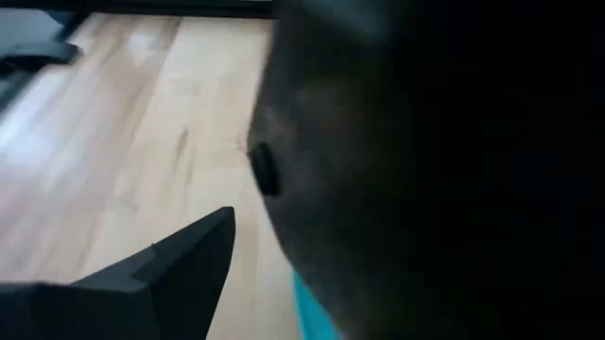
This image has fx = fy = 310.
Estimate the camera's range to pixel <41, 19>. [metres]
0.305 metres
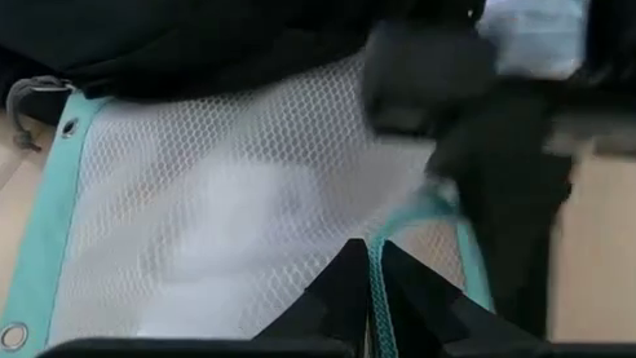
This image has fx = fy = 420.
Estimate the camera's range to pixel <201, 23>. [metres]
0.175 metres
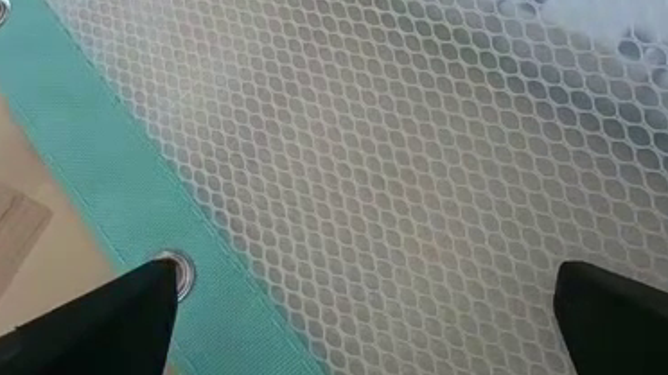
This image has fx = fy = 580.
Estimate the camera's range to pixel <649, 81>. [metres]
0.143 metres
